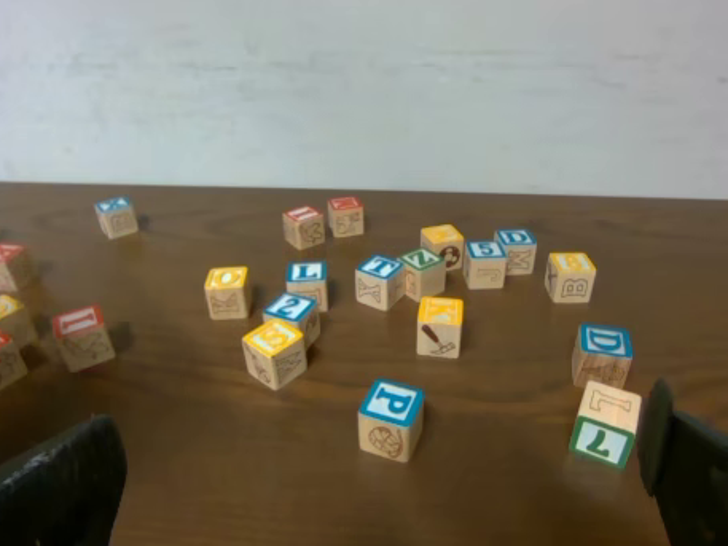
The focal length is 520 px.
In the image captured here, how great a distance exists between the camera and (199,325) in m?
0.403

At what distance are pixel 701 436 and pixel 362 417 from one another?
0.217 metres

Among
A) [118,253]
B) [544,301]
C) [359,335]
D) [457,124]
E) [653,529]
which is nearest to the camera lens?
[653,529]

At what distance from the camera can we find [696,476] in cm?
8.0

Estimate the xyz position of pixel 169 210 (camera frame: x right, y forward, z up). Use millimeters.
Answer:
(-218, 588, 70)

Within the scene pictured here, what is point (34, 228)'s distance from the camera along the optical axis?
0.561m

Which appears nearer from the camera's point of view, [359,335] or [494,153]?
[359,335]

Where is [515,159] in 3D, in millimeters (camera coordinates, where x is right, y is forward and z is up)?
(174, 586, 129)

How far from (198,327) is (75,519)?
1.090 feet

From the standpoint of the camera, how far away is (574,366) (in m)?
0.342

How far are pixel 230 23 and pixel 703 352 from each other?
20.99 inches

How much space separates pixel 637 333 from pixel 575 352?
0.080 metres

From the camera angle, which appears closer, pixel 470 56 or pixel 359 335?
pixel 359 335

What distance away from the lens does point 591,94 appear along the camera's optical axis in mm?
541

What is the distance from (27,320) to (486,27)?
0.487 m

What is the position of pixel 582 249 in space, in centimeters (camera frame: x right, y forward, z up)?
(21.0, 49.0, 2.3)

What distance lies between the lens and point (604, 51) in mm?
518

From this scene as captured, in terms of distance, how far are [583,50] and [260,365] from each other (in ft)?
1.472

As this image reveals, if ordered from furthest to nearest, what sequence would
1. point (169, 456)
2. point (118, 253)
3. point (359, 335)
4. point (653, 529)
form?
point (118, 253), point (359, 335), point (169, 456), point (653, 529)

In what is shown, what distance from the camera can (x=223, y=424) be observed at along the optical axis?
0.317 meters

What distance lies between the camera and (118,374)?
1.175ft

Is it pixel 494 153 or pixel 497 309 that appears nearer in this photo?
pixel 497 309

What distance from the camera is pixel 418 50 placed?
0.539 meters
